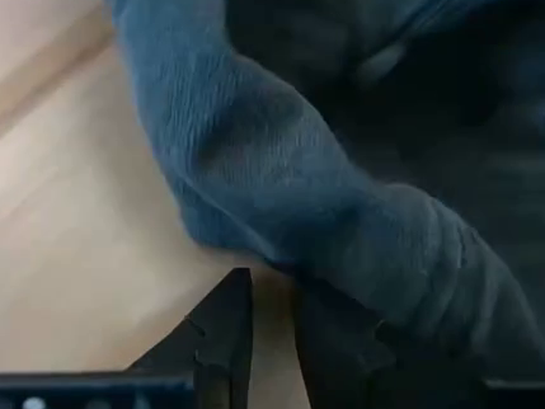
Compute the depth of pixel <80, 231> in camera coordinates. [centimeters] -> Estimated at 9.8cm.
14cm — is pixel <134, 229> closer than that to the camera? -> Yep
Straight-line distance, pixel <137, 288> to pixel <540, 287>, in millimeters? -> About 130mm.
